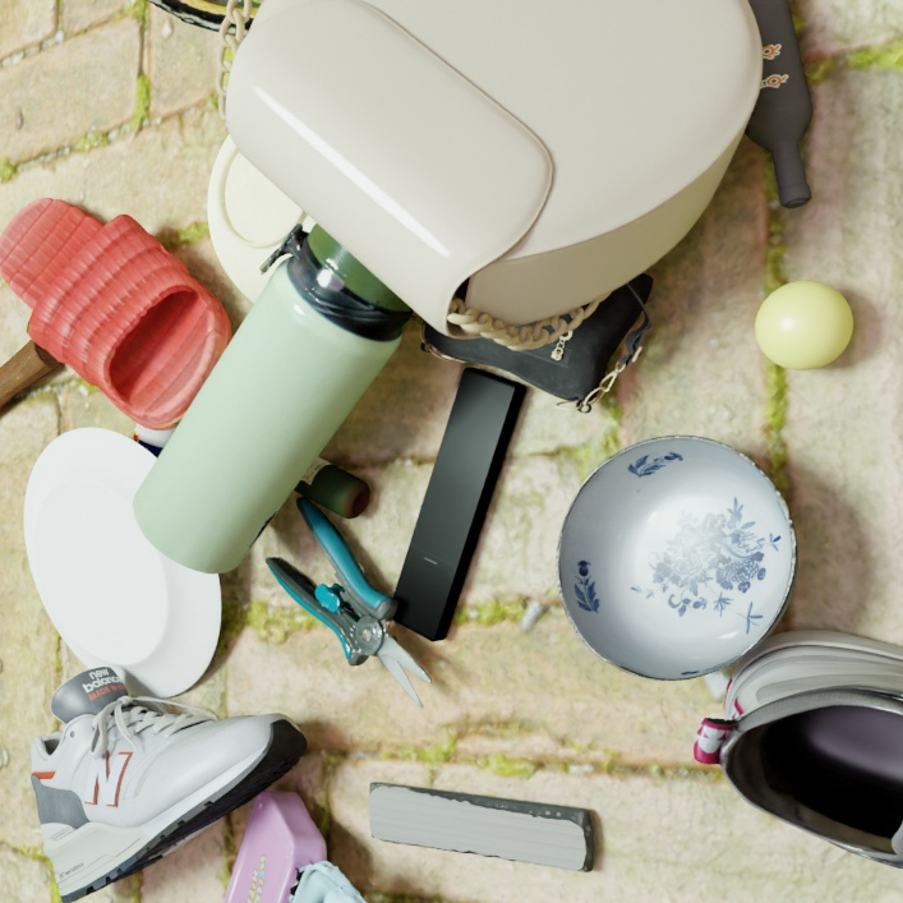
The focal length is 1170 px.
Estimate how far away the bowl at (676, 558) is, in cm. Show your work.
Edges: (676, 437), (676, 680)
Actual size across the line of sight ≈ 11.3 cm
Size in pixels = 680 − 437 = 243 px
Distance from the camera = focal length × actual size / size in pixels = 1170 × 11.3 / 243 = 54.4 cm
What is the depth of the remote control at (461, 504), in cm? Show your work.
Edges: (497, 376), (414, 632)
Actual size across the line of sight ≈ 14.8 cm
Size in pixels = √((497 − 414)² + (632 − 376)²) = 269 px
Distance from the camera = focal length × actual size / size in pixels = 1170 × 14.8 / 269 = 64.4 cm
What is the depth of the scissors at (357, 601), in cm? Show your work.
Edges: (299, 497), (419, 705)
Actual size across the line of sight ≈ 14.0 cm
Size in pixels = √((419 − 299)² + (705 − 497)²) = 240 px
Distance from the camera = focal length × actual size / size in pixels = 1170 × 14.0 / 240 = 68.2 cm
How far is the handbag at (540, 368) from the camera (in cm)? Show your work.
Edges: (421, 342), (652, 288)
Actual size across the line of sight ≈ 12.1 cm
Size in pixels = √((652 − 421)² + (342 − 288)²) = 237 px
Distance from the camera = focal length × actual size / size in pixels = 1170 × 12.1 / 237 = 59.7 cm
